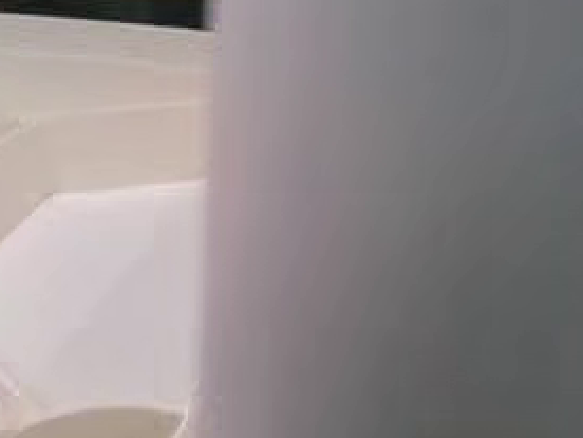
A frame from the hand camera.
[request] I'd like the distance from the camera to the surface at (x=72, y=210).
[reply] Around 28.2 cm
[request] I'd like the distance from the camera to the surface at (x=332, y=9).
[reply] Around 5.6 cm
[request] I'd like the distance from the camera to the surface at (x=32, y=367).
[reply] Around 20.3 cm
